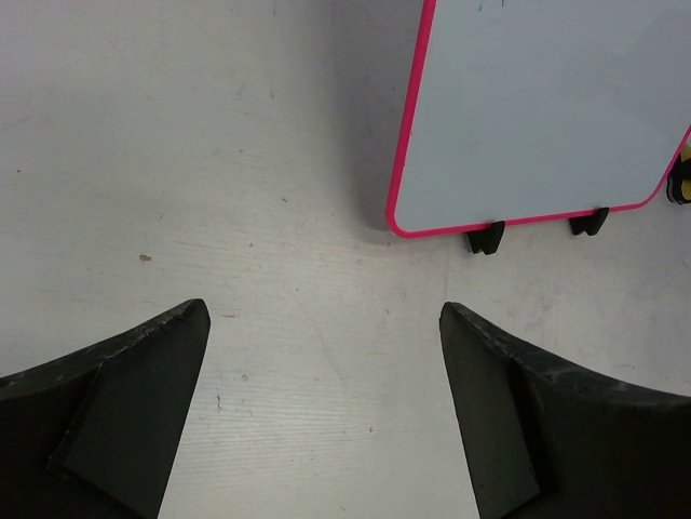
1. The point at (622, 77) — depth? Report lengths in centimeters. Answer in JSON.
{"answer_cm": 34.2}
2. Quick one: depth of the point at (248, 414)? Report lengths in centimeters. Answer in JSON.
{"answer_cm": 29.5}
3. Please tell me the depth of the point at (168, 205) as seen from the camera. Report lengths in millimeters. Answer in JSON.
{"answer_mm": 286}
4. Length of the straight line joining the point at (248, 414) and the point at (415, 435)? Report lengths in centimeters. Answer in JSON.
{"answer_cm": 14.1}
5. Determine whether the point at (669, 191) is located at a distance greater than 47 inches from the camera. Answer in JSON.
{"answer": false}
